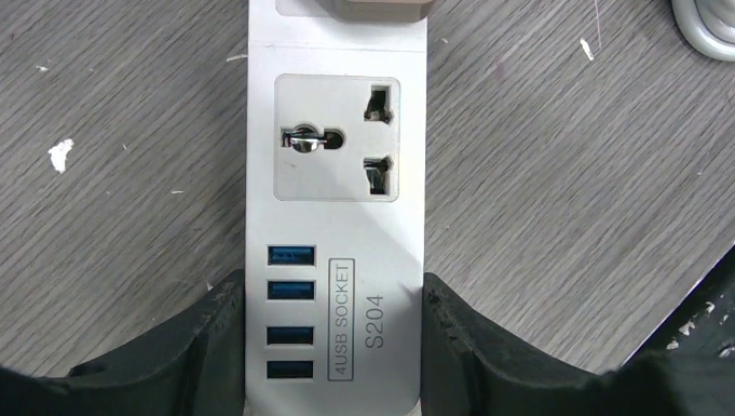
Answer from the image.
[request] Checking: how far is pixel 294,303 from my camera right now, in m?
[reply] I'd say 0.123m.
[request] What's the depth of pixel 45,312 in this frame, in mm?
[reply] Approximately 138mm.
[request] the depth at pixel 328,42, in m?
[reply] About 0.124m.
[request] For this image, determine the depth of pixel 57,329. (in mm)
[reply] Around 139mm.
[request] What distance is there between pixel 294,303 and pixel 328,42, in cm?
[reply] Estimated: 6.9cm.
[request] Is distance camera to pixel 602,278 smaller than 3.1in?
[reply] No
